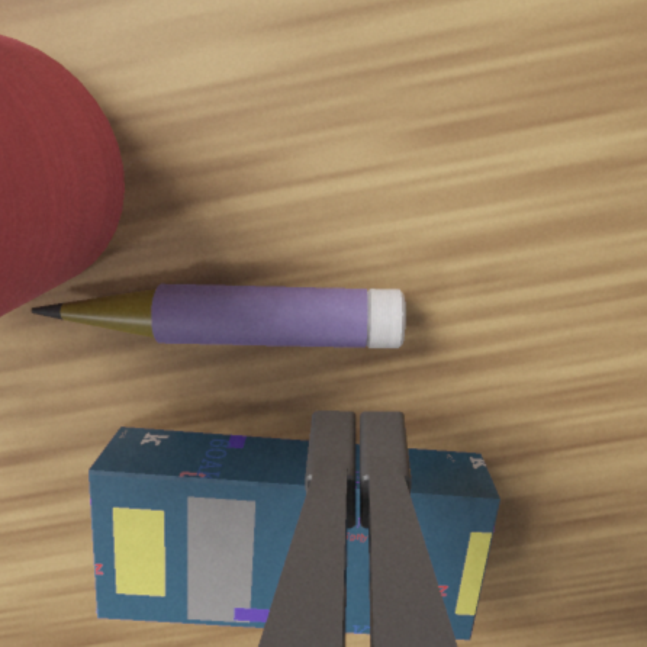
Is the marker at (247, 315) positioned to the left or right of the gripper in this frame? Left.
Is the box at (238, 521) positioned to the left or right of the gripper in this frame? Left.
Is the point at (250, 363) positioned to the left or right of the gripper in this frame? Left.
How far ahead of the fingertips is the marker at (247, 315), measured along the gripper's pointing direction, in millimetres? 30 mm.
